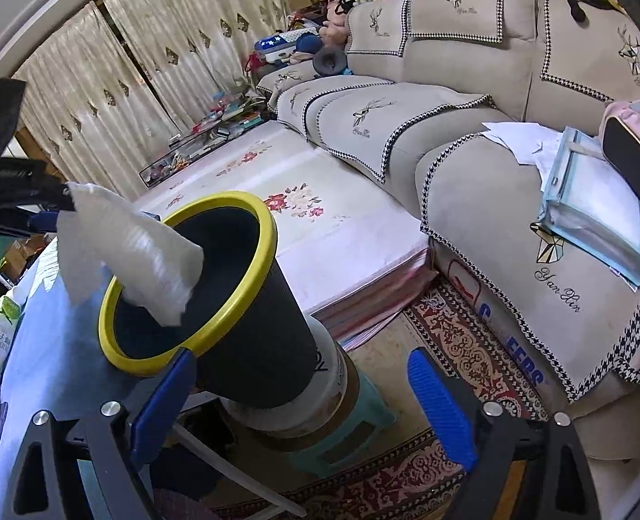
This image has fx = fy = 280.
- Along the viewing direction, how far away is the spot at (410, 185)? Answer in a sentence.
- In this image, the depth of the spot at (410, 185) is roughly 30.6 in.
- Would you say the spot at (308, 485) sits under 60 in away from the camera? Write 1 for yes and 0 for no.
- 1
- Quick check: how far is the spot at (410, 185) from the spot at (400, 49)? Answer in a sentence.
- In the real scene, the spot at (410, 185) and the spot at (400, 49) are separated by 40.6 in, point to point.
